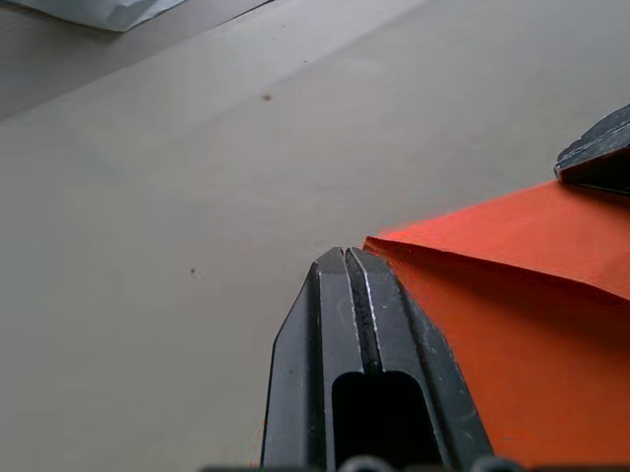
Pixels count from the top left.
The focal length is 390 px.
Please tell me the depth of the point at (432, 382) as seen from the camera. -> About 5.8 cm.
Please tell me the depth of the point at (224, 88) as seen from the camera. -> About 15.5 cm.
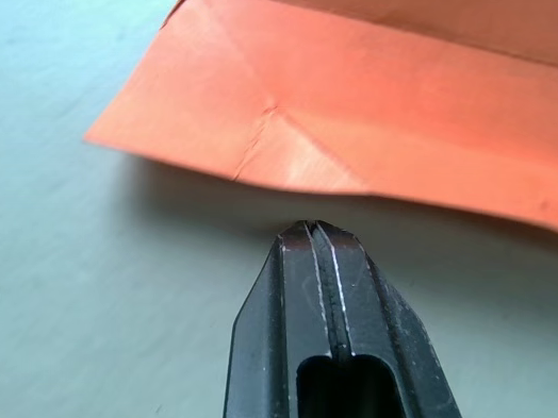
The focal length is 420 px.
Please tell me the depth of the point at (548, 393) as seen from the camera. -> About 8.7 cm.
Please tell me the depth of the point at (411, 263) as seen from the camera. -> About 9.9 cm.
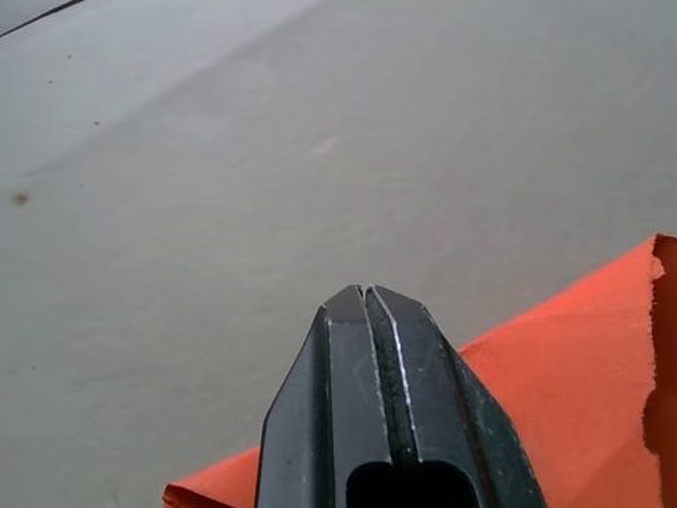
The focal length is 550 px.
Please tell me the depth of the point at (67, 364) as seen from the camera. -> About 10.0 cm.
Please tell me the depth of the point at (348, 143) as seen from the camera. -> About 14.0 cm.
